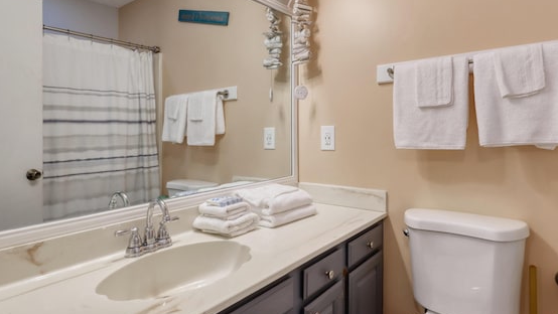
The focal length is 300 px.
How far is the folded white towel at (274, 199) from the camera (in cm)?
135.7
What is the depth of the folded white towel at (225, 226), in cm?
119.2
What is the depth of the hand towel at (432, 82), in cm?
123.9
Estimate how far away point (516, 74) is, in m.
1.075
